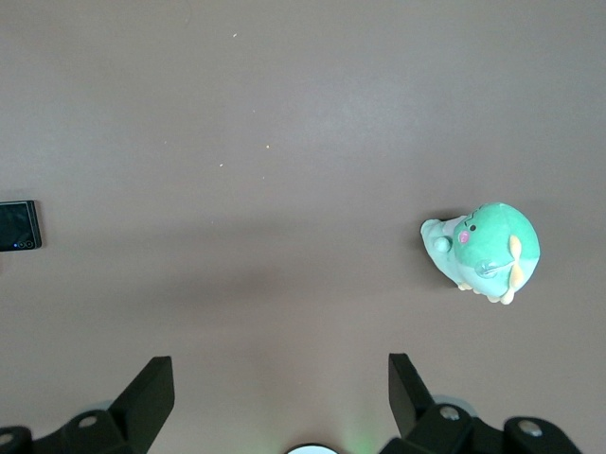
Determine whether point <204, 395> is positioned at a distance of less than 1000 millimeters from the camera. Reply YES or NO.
YES
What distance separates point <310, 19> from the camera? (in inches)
It's roughly 22.3 inches from the lens.
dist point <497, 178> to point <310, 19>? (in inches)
It comes to 15.7 inches.
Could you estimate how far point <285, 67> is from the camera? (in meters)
Somewhere near 0.579 meters.
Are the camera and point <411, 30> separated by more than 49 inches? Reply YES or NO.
NO
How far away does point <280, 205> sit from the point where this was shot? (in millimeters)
Roughly 619 millimeters from the viewpoint.
